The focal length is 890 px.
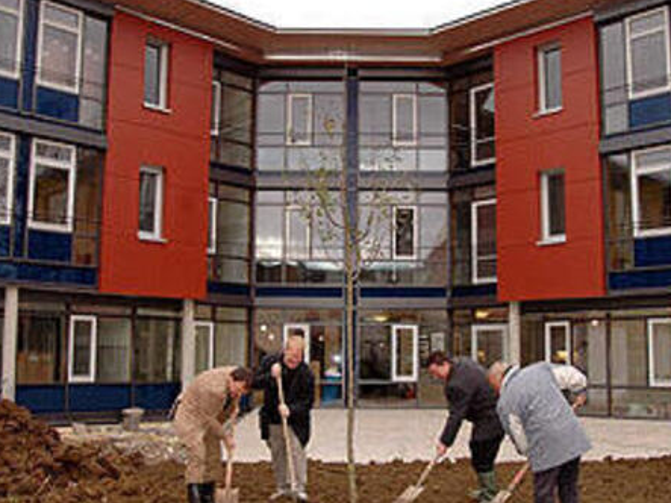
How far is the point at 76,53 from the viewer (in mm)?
19249

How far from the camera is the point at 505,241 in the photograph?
2184cm

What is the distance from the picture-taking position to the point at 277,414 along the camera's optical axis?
29.4ft

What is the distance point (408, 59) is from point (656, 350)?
10.2 meters

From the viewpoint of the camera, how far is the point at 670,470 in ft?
35.6

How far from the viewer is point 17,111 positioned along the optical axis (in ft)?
59.2

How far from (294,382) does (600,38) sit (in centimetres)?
1494

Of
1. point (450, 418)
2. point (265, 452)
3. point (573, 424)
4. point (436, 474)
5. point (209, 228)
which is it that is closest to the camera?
point (573, 424)

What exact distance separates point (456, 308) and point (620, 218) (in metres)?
5.48

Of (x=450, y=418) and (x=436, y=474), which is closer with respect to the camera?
(x=450, y=418)

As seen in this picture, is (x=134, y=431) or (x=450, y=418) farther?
(x=134, y=431)

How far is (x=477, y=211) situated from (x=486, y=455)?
50.8ft

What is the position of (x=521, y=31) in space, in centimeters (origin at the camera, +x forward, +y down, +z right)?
(2191, -547, 463)

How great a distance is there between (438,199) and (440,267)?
1.89 m

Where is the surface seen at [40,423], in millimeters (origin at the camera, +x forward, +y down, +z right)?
(10800, 2089, -3589)

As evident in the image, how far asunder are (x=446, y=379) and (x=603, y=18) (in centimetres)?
1435

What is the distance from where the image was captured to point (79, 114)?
19.2m

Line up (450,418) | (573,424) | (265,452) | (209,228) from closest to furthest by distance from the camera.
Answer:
(573,424), (450,418), (265,452), (209,228)

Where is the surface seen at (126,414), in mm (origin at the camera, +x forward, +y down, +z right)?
(17492, 3207, -4117)

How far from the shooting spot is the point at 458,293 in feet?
78.4

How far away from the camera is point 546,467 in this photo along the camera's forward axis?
21.6ft

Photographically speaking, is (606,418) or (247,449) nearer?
(247,449)

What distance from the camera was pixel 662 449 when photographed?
47.4 ft
